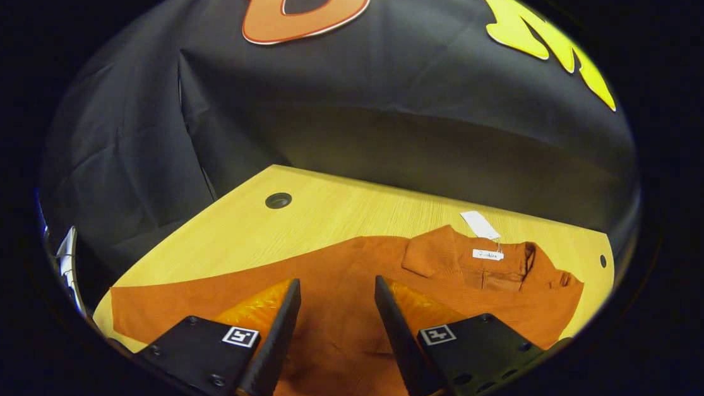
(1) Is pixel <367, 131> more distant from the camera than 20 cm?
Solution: Yes.
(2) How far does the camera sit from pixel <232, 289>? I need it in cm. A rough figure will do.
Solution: Looks like 18 cm.
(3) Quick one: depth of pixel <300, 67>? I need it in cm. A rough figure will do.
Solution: It's about 26 cm away.
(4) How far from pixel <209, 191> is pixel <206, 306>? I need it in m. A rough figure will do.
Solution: Estimated: 0.44 m.
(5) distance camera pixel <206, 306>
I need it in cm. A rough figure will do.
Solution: I'd say 15 cm.
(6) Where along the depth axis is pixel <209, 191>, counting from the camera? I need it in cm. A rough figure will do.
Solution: Somewhere near 48 cm.
